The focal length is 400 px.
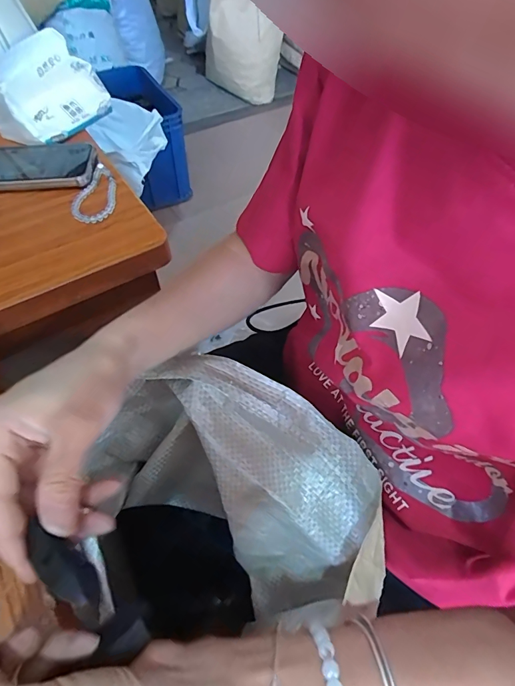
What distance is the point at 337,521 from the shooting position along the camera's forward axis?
0.339 metres

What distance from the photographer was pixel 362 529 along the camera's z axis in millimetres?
330

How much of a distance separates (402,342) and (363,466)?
0.467 ft

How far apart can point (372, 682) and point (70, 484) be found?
0.175 metres

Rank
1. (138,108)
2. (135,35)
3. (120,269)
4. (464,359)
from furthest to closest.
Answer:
(135,35)
(138,108)
(120,269)
(464,359)

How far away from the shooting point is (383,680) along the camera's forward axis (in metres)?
0.193

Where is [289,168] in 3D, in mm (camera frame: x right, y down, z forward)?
(22, -122, 277)

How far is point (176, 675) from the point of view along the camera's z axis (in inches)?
6.87

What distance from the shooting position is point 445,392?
0.193m

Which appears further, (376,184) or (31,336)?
(31,336)

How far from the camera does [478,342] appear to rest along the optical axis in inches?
6.86

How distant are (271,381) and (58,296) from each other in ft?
0.766

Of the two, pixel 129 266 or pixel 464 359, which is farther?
pixel 129 266

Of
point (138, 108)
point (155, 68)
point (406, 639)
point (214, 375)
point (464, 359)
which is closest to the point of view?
point (464, 359)

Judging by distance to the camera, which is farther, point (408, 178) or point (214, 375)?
point (214, 375)

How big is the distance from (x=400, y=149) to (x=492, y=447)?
0.148 metres

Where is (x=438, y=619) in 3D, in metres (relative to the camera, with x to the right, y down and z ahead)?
(0.101, 0.154, 0.227)

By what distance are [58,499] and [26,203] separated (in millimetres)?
399

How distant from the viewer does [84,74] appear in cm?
54.1

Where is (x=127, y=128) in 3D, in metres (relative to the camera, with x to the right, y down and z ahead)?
(-0.315, -0.521, 0.963)

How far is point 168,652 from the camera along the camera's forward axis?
0.624ft

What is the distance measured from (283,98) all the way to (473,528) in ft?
6.685

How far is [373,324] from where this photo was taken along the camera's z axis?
0.774 ft
